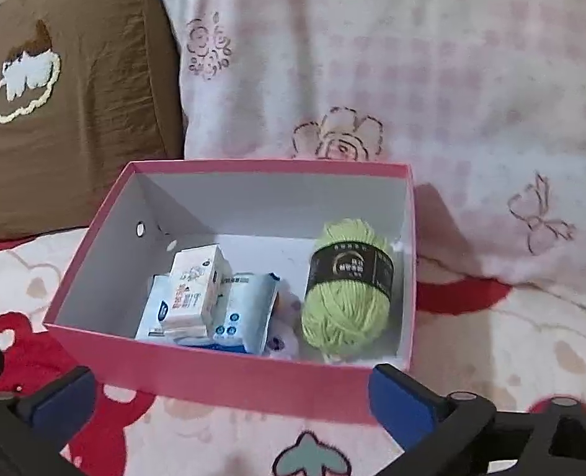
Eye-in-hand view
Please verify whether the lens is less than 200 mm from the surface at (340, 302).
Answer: No.
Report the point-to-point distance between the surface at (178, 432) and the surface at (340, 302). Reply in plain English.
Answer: Just about 178 mm.
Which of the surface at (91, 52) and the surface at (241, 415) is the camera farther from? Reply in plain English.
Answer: The surface at (91, 52) is deeper.
